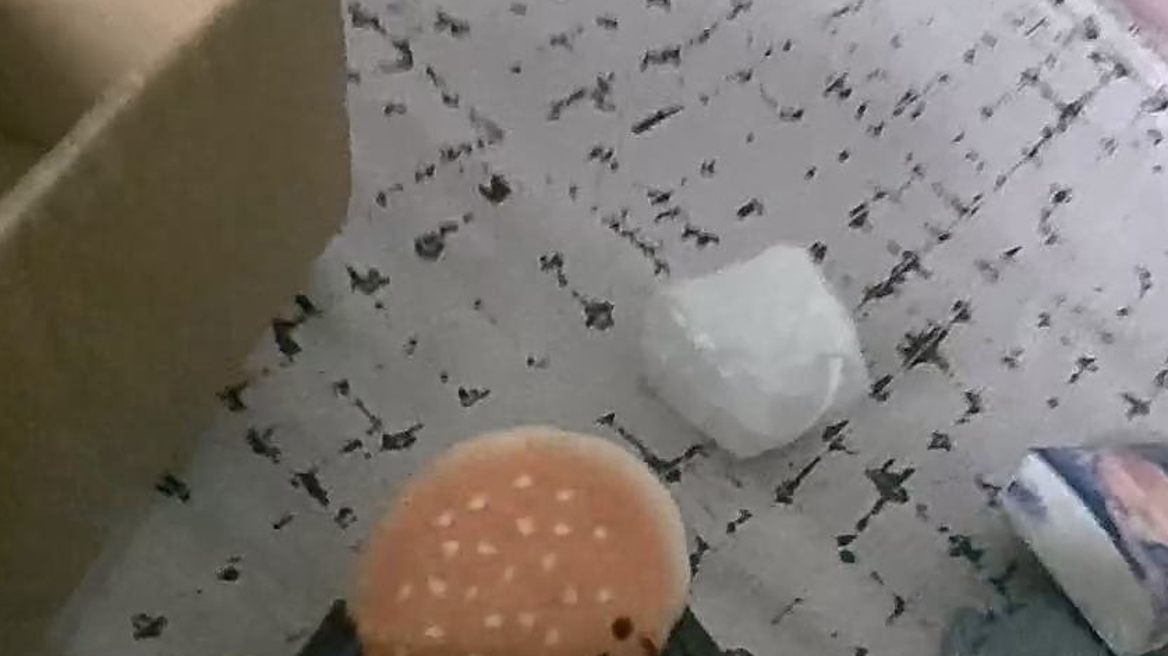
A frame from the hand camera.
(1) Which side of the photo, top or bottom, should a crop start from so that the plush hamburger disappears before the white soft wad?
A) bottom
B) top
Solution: A) bottom
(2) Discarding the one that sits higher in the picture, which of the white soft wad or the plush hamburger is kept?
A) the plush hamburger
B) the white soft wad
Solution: A) the plush hamburger
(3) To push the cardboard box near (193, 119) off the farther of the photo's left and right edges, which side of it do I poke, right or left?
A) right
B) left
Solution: B) left
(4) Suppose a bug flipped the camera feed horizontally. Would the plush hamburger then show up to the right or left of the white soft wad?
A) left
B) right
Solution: B) right
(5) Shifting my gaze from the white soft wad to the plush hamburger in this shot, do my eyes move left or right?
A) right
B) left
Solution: B) left
